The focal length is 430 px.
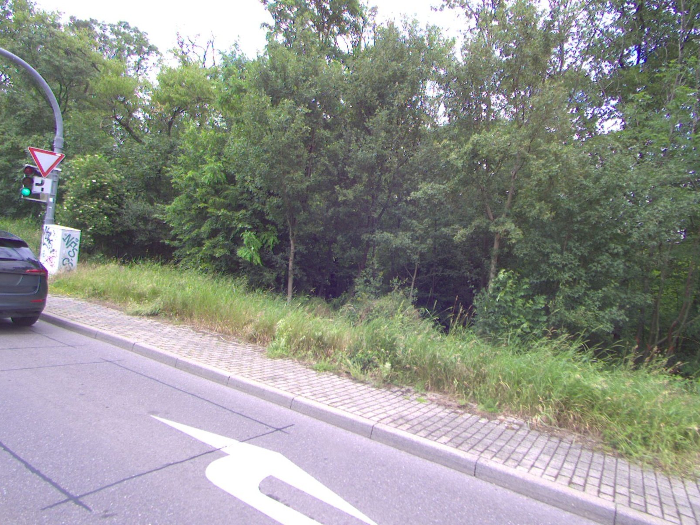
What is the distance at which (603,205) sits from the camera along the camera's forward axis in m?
8.44

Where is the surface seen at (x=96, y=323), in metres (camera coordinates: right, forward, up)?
(-4.27, 7.50, -0.99)

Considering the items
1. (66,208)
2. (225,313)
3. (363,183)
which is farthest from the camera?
(66,208)

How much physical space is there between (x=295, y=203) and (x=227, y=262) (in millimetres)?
3683

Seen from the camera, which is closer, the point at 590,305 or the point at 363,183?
the point at 590,305

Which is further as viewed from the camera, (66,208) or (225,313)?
(66,208)

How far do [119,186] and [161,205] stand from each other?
2475 millimetres

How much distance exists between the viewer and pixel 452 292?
1670cm

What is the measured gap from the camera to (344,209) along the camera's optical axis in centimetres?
1212

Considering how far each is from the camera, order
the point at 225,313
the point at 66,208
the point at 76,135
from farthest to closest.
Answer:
the point at 76,135 > the point at 66,208 > the point at 225,313

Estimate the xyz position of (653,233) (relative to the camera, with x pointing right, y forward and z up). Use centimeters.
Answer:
(582, 801, 53)

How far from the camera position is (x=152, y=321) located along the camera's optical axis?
26.5 ft

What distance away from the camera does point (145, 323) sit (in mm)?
7892

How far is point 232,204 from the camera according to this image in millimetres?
14660

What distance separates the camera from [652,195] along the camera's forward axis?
857cm

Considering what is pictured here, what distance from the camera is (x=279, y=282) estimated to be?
1440cm

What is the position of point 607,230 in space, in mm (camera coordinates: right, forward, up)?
(5185, 8483, 612)

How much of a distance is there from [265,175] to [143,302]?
15.1 feet

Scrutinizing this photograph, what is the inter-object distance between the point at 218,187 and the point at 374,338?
9.98 metres

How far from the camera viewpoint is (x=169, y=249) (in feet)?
62.9

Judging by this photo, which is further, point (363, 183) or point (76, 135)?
point (76, 135)

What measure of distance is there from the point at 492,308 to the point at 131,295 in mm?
7696

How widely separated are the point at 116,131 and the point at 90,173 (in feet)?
18.3
